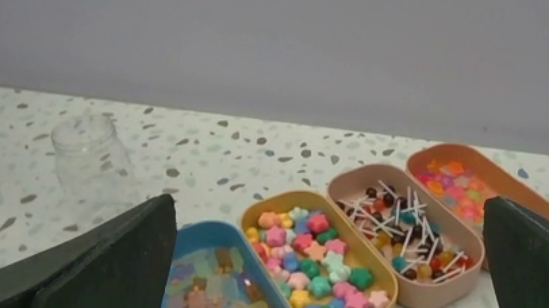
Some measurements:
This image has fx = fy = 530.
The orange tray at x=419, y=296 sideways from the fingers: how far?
Should be 3.2 inches right.
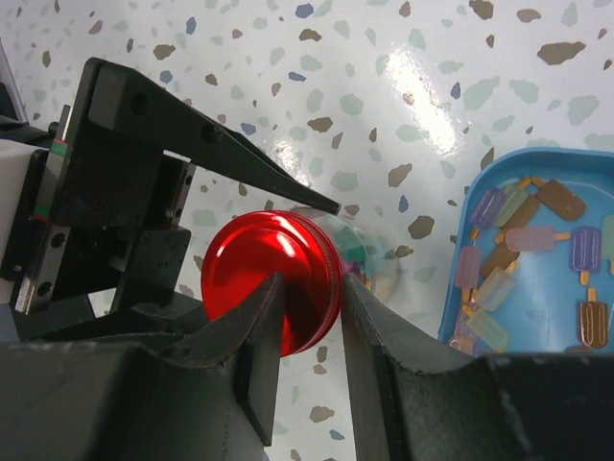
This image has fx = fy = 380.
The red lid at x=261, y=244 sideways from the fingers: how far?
Should be 0.8 inches left.
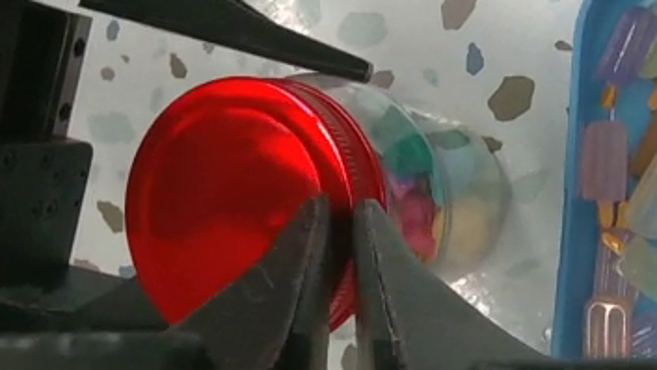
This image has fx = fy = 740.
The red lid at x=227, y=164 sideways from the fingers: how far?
Should be 1.0 inches left.
